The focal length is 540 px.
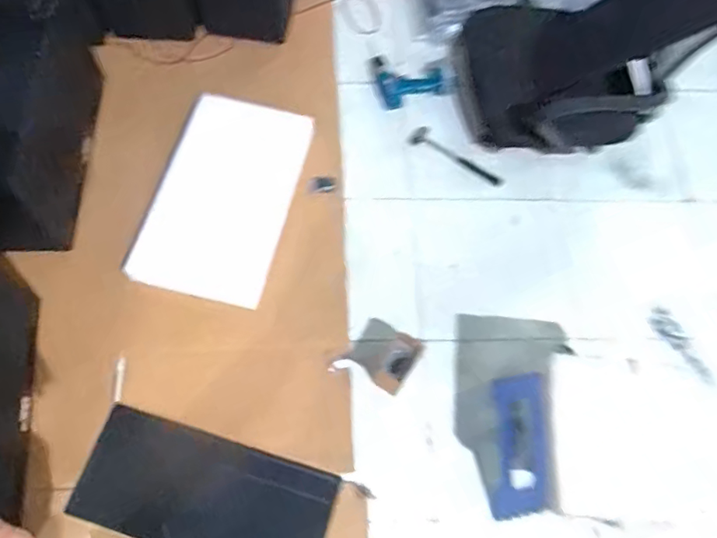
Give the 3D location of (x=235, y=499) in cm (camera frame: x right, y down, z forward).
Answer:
(-26.2, 49.1, 115.2)

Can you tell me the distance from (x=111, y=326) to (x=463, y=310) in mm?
825

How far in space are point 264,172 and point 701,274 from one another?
1203 millimetres

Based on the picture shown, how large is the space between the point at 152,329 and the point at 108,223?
431mm

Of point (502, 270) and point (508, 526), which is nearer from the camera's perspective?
point (508, 526)

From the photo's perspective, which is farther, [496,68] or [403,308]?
[496,68]

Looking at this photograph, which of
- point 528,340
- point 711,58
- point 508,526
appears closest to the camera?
point 508,526

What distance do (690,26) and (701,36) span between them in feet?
0.115

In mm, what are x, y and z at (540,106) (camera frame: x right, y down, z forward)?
(471, -422, 1405)

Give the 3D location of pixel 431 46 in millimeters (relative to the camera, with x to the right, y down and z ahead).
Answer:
(211, -648, 1575)

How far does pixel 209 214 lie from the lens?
1.352m

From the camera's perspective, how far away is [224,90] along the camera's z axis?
1527mm

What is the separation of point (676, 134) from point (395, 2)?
949 mm

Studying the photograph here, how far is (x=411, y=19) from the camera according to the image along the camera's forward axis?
5.275 ft

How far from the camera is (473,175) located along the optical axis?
1454mm

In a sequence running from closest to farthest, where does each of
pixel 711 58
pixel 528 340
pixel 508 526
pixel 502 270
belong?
pixel 508 526 < pixel 528 340 < pixel 502 270 < pixel 711 58

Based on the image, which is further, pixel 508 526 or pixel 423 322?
pixel 423 322

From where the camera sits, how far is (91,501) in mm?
1130

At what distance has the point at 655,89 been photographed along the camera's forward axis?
129.1cm

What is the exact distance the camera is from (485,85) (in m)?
1.493

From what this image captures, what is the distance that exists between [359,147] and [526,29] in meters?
0.556

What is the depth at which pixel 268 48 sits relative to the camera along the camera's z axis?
152.6 cm

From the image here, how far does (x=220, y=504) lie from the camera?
1.148 metres
